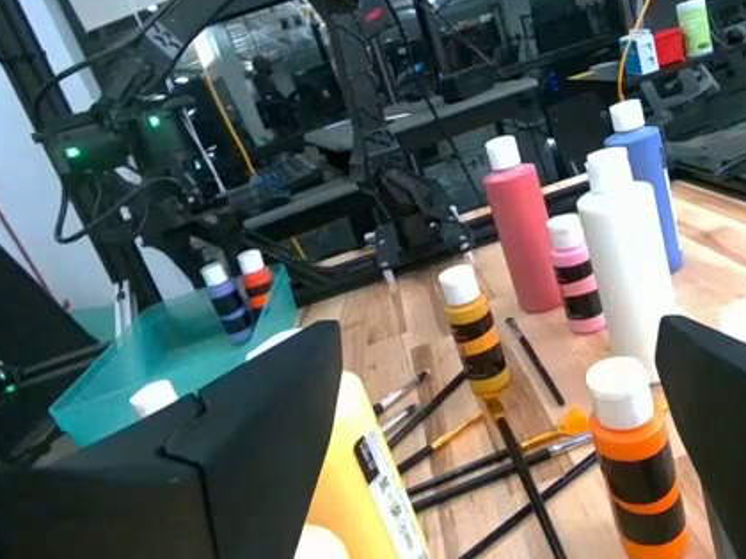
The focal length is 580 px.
[request] Which of the pink bottle located at (x=512, y=188) or the orange-and-black striped bottle located at (x=627, y=419) would a right-to-left scan of the image pass over first? Answer in JSON.
[reply] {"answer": "the orange-and-black striped bottle"}
[request] Held up as a printed transparency and seen from its printed side, which side of the orange-and-black striped bottle located at (x=627, y=419) would the pink bottle located at (x=512, y=188) be on, right or left? Answer in JSON.
[reply] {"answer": "left"}
